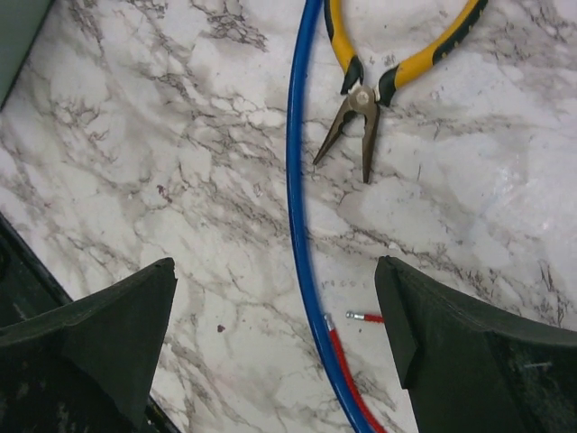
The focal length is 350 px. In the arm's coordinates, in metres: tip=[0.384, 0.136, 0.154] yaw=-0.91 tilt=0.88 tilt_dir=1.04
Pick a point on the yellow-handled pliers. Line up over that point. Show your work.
Yellow-handled pliers: pixel (363, 99)
Going straight down, the gripper lands at: (359, 231)
Offset right in the image ≈ 0.008 m
Offset up in the image ≈ 0.096 m
Image right, in the arm's axes = (cos(yaw), sin(yaw)) = (cos(-0.91), sin(-0.91)) = (0.614, -0.790)
Image up, in the arm's axes = (-sin(yaw), cos(yaw)) = (0.790, 0.614)
Move = offset right × image right + offset up × image up = 0.008 × (0.614, -0.790) + 0.096 × (0.790, 0.614) = (0.081, 0.053) m
New position = tip + move = (0.384, 0.136) + (0.081, 0.053) = (0.465, 0.189) m
Distance to move = √(0.081² + 0.053²) = 0.097 m
Lined up already (within 0.02 m)? 0.097 ≥ 0.02, so no
